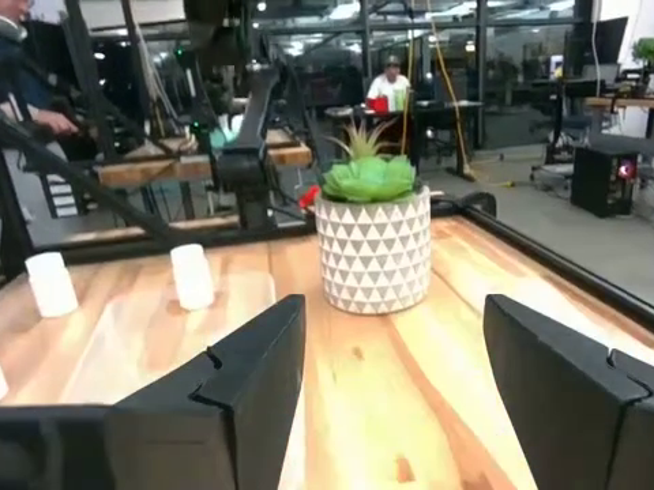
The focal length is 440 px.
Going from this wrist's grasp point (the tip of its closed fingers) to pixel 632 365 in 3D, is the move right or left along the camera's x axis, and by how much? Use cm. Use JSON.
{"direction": "right", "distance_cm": 2.9}

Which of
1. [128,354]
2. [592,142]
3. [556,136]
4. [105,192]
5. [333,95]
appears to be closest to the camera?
[128,354]

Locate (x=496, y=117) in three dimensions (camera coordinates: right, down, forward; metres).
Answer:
(1.801, -1.350, 4.548)

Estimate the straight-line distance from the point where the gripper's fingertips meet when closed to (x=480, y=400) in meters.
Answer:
0.276

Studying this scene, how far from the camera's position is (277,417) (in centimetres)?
8.2

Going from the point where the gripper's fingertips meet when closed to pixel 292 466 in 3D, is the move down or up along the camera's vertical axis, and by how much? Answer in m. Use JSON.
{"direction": "down", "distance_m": 0.133}

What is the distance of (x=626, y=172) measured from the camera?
291.0 centimetres

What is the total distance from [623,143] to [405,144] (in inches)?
63.75

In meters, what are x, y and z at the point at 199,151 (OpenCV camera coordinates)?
(-0.481, -0.357, 1.733)

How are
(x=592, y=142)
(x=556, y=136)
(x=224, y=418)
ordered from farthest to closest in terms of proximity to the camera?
(x=556, y=136)
(x=592, y=142)
(x=224, y=418)

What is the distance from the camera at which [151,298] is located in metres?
0.586

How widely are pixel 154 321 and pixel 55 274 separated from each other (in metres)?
0.140

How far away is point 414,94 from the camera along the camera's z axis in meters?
3.896

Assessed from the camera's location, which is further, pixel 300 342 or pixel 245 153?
pixel 245 153

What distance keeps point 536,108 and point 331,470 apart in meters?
4.838

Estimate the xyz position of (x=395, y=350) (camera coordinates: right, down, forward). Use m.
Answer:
(0.067, 0.101, 0.420)

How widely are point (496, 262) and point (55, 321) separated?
0.559 metres

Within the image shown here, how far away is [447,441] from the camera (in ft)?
1.009

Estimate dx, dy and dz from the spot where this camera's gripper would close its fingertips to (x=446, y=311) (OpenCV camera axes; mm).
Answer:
(113, 54, 372)

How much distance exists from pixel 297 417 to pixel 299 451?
1.35 inches

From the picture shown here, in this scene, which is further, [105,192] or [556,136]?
[556,136]

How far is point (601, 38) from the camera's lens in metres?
3.350

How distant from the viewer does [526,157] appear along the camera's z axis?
4.855 metres

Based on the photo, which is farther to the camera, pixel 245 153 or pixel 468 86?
pixel 468 86

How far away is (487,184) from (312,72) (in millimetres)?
1986

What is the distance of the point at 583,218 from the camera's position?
312.3 cm

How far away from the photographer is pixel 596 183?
3.051 m
